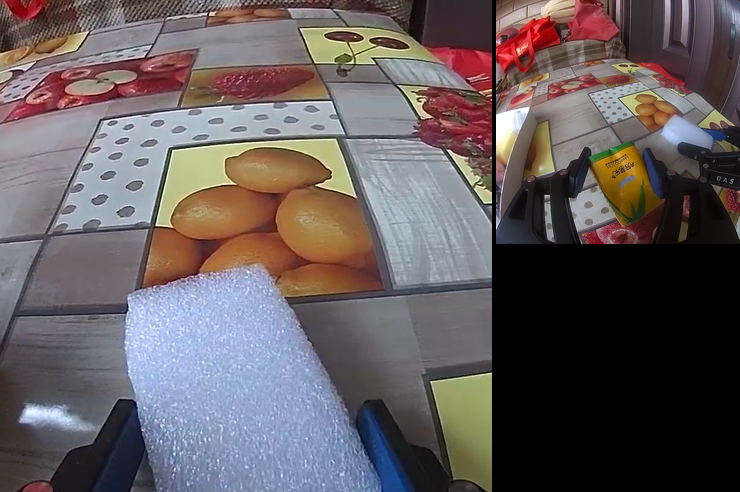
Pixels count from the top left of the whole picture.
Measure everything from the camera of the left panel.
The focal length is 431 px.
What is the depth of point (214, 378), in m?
0.117
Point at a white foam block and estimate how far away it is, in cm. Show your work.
Location: (242, 423)
Endpoints: (144, 441), (336, 392)
Apparent span = √((336 − 144)² + (441 − 392)²) = 198 px
Physical span ≈ 5.3 cm
Depth = focal length × physical span ÷ apparent span = 431 × 5.3 ÷ 198 = 11.5 cm
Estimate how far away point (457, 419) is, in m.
0.122
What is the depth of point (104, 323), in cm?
15.9
